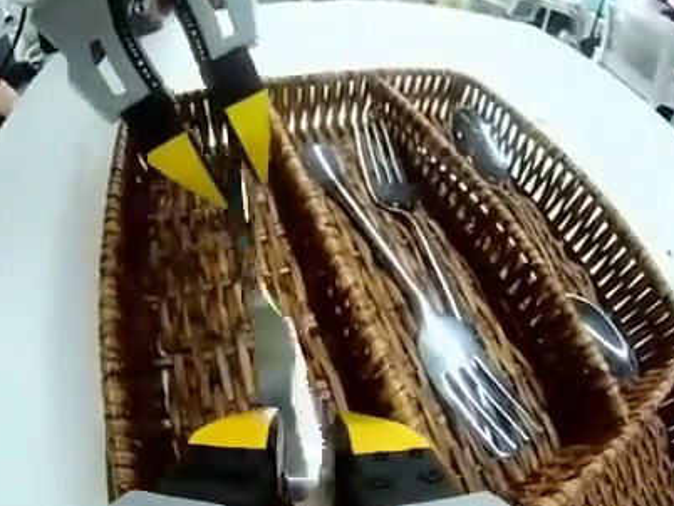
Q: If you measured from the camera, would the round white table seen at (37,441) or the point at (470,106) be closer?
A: round white table seen at (37,441)
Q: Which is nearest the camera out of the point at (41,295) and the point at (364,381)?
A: point at (364,381)
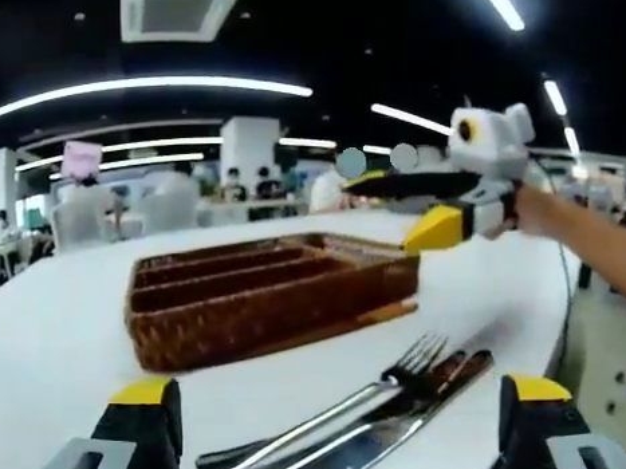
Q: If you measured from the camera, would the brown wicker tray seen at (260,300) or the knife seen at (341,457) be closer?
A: knife
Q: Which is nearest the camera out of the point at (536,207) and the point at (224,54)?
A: point at (536,207)
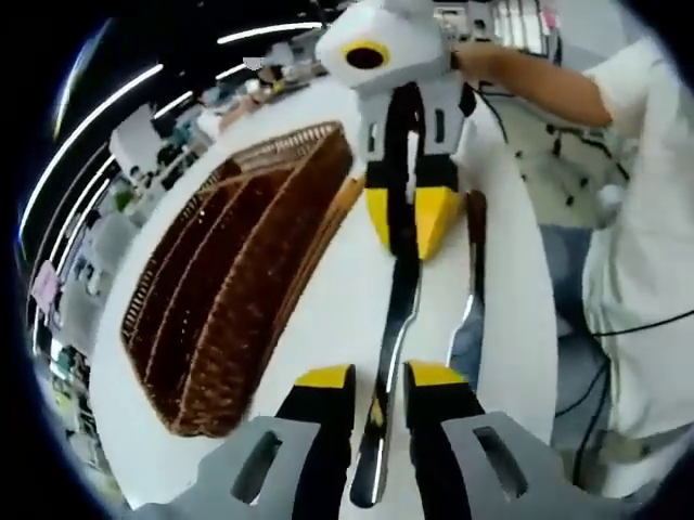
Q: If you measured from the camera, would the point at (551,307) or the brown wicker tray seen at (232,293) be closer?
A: point at (551,307)
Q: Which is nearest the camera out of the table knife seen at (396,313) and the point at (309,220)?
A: table knife seen at (396,313)
